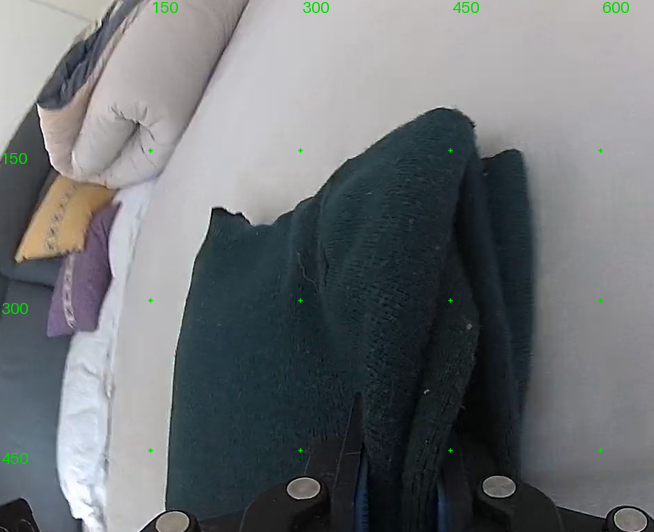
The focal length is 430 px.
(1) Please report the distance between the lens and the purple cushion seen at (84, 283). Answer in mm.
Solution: 1131 mm.
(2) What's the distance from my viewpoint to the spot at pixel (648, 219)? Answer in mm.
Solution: 104 mm.
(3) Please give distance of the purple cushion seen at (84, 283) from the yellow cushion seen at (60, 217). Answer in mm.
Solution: 249 mm.
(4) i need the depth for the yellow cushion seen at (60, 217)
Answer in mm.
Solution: 1178 mm.
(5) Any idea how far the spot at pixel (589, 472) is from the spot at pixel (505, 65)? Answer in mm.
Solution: 173 mm.
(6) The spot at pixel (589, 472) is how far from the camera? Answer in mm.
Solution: 96 mm.
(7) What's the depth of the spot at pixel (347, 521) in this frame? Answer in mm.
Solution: 71 mm.
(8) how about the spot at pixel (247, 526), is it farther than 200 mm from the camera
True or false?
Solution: False.
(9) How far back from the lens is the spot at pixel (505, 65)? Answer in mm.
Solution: 172 mm.
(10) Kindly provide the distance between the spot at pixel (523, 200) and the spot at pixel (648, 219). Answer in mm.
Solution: 46 mm.
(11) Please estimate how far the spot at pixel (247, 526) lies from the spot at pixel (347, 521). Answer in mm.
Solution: 19 mm.
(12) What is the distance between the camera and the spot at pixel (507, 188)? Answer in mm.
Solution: 143 mm.
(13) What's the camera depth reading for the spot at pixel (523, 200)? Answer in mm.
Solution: 139 mm.
